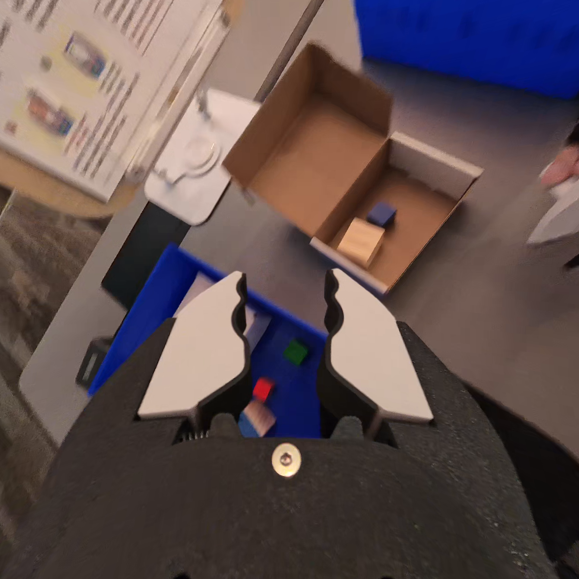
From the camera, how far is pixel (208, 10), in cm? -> 25.8
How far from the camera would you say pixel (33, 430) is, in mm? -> 1487
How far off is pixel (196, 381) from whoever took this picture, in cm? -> 6.9
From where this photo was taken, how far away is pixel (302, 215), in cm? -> 29.0
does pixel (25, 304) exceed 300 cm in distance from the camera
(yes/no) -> No
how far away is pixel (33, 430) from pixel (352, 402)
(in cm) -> 228.5
